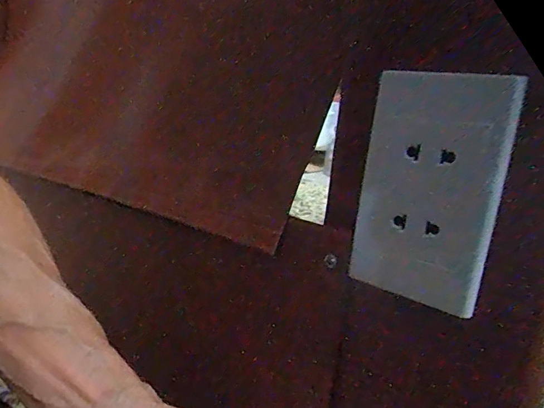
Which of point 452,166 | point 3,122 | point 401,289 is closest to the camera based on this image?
point 452,166

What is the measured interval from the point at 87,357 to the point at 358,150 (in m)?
0.218

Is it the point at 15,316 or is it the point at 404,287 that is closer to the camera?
the point at 404,287

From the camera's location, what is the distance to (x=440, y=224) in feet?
0.703

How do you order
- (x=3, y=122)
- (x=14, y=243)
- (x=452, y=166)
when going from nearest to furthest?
(x=452, y=166)
(x=14, y=243)
(x=3, y=122)

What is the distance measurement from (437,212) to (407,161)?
0.032 metres

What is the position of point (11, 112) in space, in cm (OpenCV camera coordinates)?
(-40.2, -14.2, 63.1)

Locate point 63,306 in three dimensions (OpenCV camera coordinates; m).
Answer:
(-0.142, 0.070, 0.278)

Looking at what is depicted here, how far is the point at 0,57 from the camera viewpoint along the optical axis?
24.01 inches

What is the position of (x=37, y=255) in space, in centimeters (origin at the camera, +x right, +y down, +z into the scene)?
(-16.8, 3.7, 29.2)

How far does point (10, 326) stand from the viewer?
260mm

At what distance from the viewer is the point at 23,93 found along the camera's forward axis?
0.616 m

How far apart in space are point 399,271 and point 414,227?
27 mm

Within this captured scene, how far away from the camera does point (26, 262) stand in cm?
28.2

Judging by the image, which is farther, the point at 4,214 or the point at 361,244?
the point at 4,214

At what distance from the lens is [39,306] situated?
27.0 cm

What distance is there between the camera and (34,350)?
0.257 m

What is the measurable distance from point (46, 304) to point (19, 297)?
0.016 metres

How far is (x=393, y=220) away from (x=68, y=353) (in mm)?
220

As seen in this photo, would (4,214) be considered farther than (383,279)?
Yes

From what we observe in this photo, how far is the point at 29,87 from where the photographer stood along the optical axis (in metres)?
0.613

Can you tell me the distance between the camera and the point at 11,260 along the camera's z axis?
0.275 metres

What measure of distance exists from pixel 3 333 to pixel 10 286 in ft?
0.097
